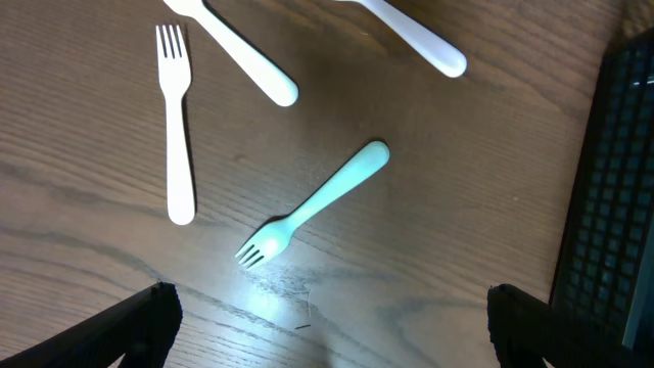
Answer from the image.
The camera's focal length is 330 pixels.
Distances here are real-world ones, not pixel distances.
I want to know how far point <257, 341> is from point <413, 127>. 0.234 metres
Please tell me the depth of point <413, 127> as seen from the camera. 0.285 metres
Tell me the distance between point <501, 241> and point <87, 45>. 0.392 metres
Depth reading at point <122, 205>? 0.282 metres
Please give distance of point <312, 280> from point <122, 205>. 0.176 metres
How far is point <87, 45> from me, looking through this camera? 0.273 metres
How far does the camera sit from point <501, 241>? 0.294 metres
